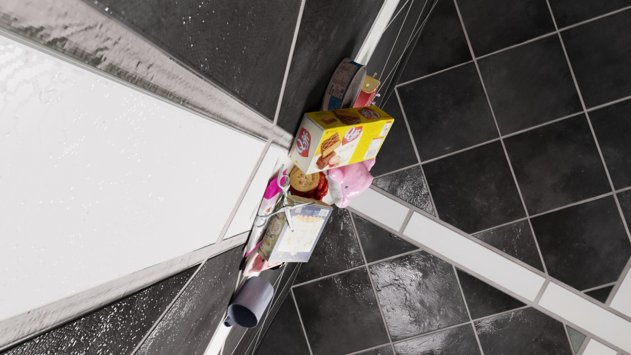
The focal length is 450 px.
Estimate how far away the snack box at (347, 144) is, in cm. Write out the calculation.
Opposite edges: (291, 144), (389, 131)
Physical size across the view: about 20.4 cm
Apparent size = sqrt((389 - 291)^2 + (144 - 131)^2) = 99 px
Depth = focal length * physical size / apparent size = 450 * 20.4 / 99 = 92.7 cm
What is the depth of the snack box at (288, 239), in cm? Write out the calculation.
Opposite edges: (303, 197), (272, 263)
Physical size across the view: about 16.1 cm
Apparent size = sqrt((303 - 272)^2 + (263 - 197)^2) = 73 px
Depth = focal length * physical size / apparent size = 450 * 16.1 / 73 = 99.2 cm
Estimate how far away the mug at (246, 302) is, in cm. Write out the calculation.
Opposite edges: (259, 276), (231, 326)
Physical size across the view: about 14.8 cm
Apparent size = sqrt((259 - 231)^2 + (326 - 276)^2) = 57 px
Depth = focal length * physical size / apparent size = 450 * 14.8 / 57 = 116.8 cm
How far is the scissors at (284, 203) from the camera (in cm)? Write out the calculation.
Opposite edges: (283, 165), (254, 226)
Physical size across the view: about 13.2 cm
Apparent size = sqrt((283 - 254)^2 + (226 - 165)^2) = 68 px
Depth = focal length * physical size / apparent size = 450 * 13.2 / 68 = 87.4 cm
